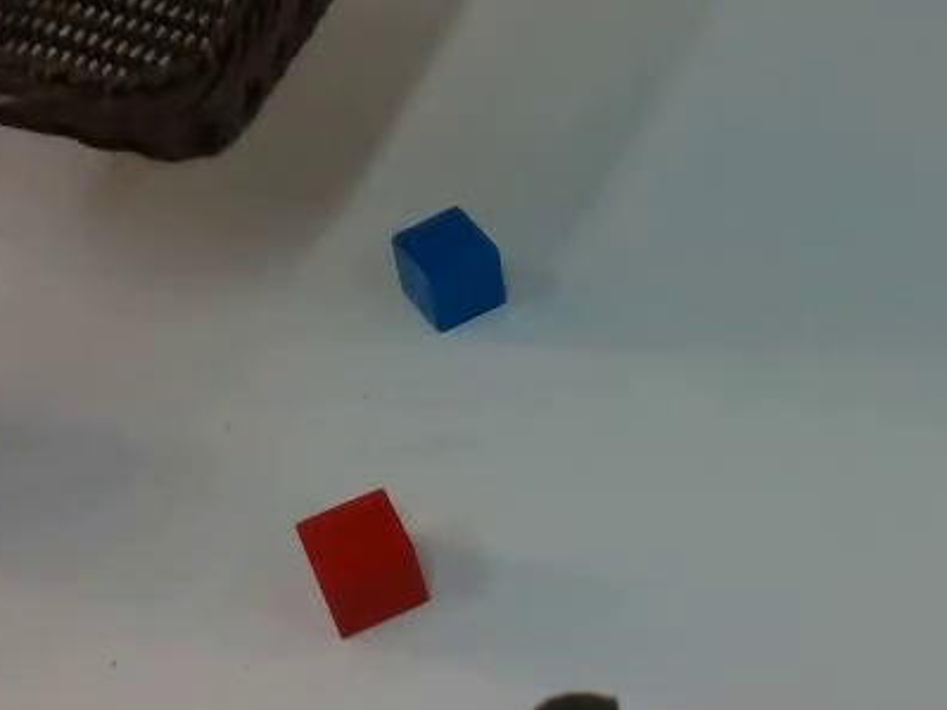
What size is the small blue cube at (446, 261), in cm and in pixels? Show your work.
True size ~ 3.9 cm
Opposite edges: (425, 218), (474, 316)
Size in pixels = sqrt((474 - 425)**2 + (316 - 218)**2) = 110 px
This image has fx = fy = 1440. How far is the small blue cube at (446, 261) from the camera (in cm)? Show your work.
Depth = focal length * true size / size in pixels = 1440 * 3.9 / 110 = 51.1 cm
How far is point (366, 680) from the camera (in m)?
0.441
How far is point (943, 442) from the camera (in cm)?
49.3
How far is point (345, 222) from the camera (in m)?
0.575
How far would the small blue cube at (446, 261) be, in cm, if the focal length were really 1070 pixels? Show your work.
Depth = focal length * true size / size in pixels = 1070 * 3.9 / 110 = 37.9 cm
